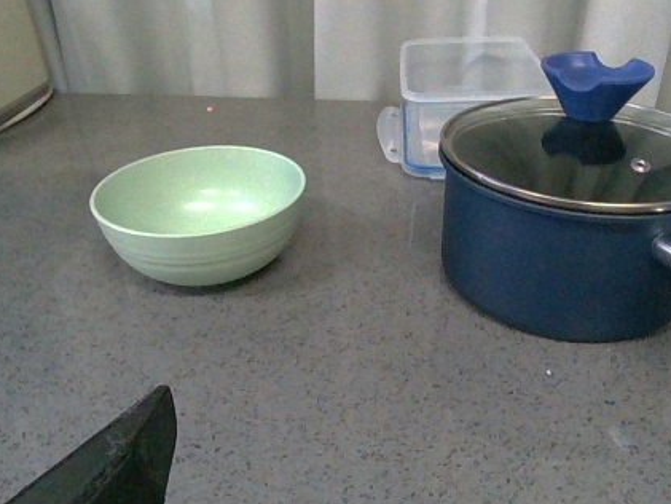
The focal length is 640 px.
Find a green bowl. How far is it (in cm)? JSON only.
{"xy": [198, 214], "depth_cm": 47.1}
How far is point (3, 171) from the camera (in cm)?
57.8
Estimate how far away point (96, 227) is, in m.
0.482
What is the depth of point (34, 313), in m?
0.388
